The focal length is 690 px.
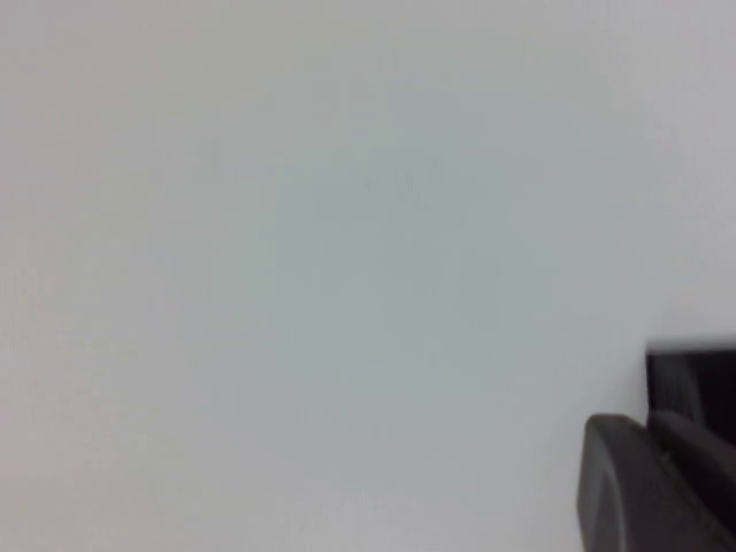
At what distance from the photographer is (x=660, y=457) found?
0.307 feet

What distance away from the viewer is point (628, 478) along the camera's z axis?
0.088 metres

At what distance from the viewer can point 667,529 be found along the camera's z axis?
0.249 feet

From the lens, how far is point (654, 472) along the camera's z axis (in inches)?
3.51

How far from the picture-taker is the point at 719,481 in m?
0.087

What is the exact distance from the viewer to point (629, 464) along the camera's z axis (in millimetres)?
92

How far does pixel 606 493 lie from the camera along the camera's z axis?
9.5cm
